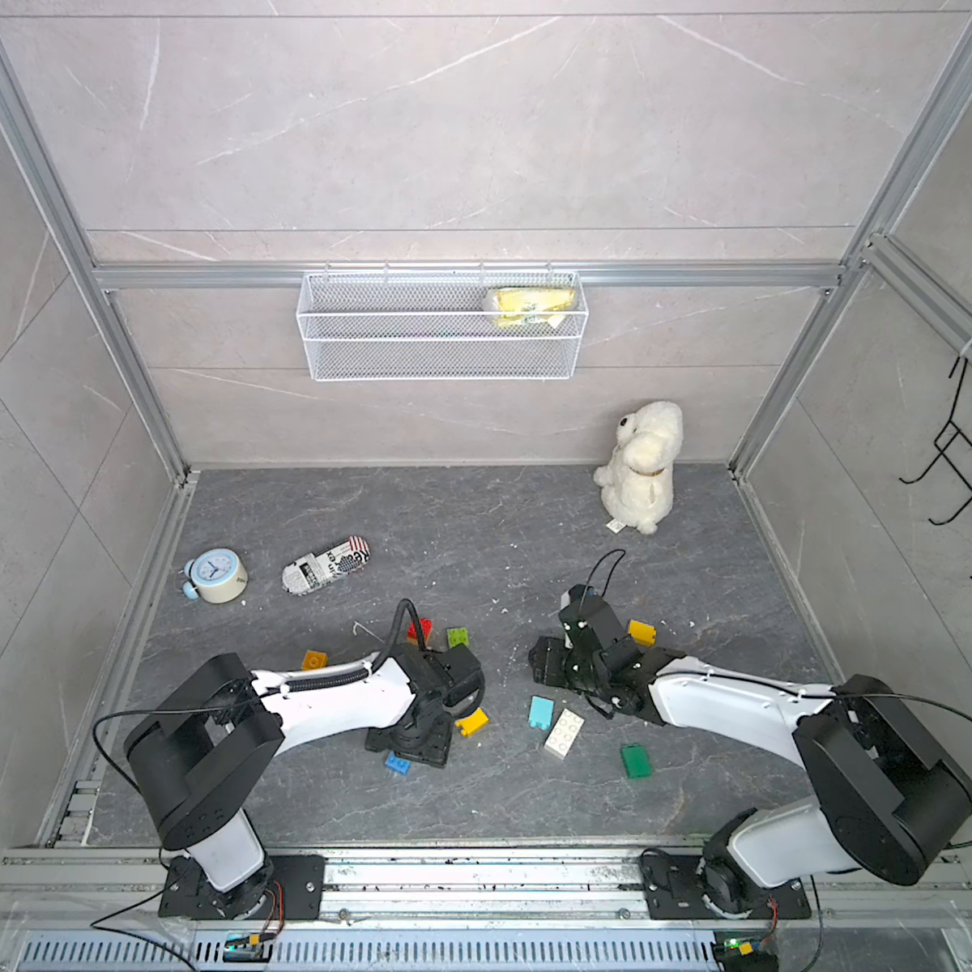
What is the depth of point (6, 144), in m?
0.778
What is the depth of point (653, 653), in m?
0.686
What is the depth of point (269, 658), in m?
0.962
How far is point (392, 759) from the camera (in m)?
0.840
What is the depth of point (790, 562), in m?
1.134
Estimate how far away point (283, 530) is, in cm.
113.0
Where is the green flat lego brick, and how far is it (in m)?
(636, 759), 0.844 m
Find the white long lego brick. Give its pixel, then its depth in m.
(560, 740), 0.855 m
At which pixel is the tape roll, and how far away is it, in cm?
(218, 577), 101.0 cm
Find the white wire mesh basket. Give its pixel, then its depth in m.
(483, 325), 0.918 m
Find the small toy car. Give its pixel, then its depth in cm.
(312, 572), 102.6 cm
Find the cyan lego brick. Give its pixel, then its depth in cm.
(542, 709), 89.2 cm
